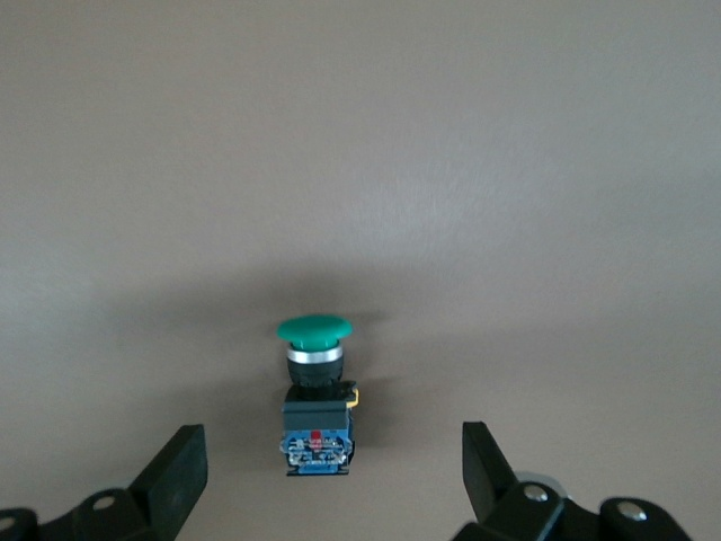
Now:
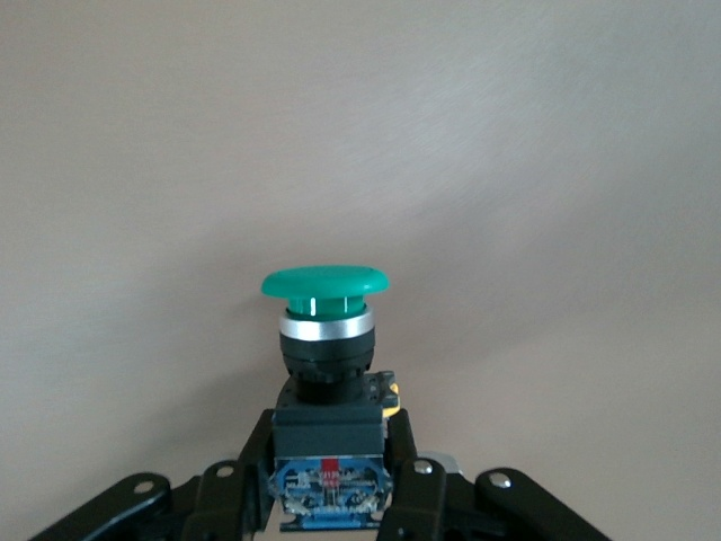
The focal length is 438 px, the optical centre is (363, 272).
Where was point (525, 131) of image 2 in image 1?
[407, 299]
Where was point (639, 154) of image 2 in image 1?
[496, 345]
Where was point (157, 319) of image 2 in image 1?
[59, 360]
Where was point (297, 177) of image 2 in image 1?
[211, 281]
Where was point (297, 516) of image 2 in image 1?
moved
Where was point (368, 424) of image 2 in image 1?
moved
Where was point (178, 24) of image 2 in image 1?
[154, 134]
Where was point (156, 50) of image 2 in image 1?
[130, 148]
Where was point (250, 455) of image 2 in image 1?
on the gripper
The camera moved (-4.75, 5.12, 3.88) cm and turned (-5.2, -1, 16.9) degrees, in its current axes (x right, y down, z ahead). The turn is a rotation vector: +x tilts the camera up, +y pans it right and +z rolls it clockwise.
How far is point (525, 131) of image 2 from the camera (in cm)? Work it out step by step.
In image 1: (407, 299)
Lens distortion: small
Without the rotation = (407, 299) rotated by (5.2, 1, -16.9) degrees = (415, 245)
Disparity in y = 245 - 131 = 114 px
Pixels from centre = 245 - 272 = -27 px
Depth = (focal length * move down - pixels from centre * move ahead) / disparity = (438 * 5.12 - (-27) * 3.88) / 114 = (2242.56 - (-104.76)) / 114 = 2347.32 / 114 = 20.6 cm
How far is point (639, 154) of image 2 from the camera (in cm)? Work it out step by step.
In image 1: (496, 345)
Lens distortion: small
Without the rotation = (496, 345) rotated by (5.2, 1, -16.9) degrees = (513, 263)
Disparity in x = 513 - 639 = -126 px
Pixels from centre = 513 - 363 = 150 px
Depth = (focal length * move right - pixels from centre * move ahead) / disparity = (438 * (-4.75) - 150 * 3.88) / (-126) = (-2080.5 - 582) / (-126) = -2662.5 / (-126) = 21.1 cm
